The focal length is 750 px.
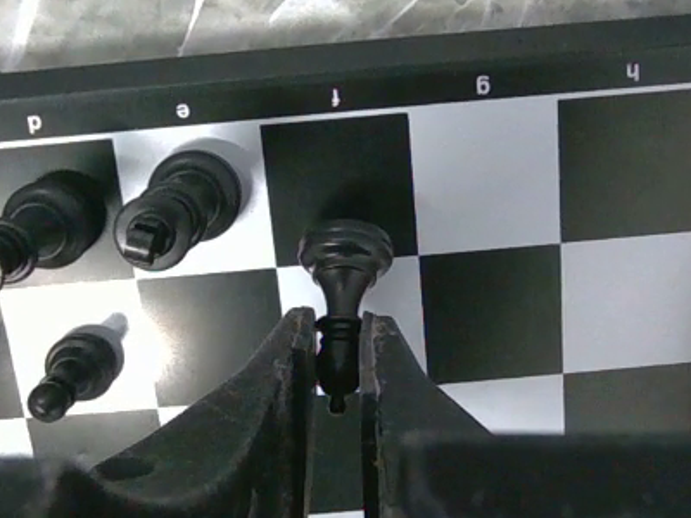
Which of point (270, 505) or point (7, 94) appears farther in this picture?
point (7, 94)

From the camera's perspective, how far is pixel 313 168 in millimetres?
161

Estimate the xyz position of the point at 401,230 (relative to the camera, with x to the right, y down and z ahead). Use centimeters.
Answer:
(1.2, -0.6, 16.5)

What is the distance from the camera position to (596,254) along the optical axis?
166 millimetres

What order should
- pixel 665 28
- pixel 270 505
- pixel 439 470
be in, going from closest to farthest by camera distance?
pixel 439 470 < pixel 270 505 < pixel 665 28

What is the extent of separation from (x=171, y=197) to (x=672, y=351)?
0.118 meters

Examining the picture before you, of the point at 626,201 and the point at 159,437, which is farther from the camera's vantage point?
the point at 626,201

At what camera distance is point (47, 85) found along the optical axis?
15.8cm

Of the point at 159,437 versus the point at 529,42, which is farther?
the point at 529,42

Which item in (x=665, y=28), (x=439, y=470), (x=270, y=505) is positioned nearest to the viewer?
(x=439, y=470)

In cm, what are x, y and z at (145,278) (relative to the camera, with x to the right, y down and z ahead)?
(-4.4, 0.4, 16.9)

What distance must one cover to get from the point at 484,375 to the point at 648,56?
7.9 centimetres

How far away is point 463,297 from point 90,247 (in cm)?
8.4

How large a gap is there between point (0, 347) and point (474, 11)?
0.133m

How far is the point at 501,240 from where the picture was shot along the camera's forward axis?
0.541ft

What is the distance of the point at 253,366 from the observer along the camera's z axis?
0.357 feet

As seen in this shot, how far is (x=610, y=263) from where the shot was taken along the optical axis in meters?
0.166

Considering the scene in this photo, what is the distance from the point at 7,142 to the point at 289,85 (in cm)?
6.2

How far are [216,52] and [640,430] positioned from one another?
0.133 metres

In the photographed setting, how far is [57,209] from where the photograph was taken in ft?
0.516

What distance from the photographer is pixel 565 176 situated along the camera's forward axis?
0.527 feet

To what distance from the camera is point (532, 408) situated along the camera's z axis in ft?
0.578

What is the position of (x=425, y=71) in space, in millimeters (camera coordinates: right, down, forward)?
(17, -39, 155)
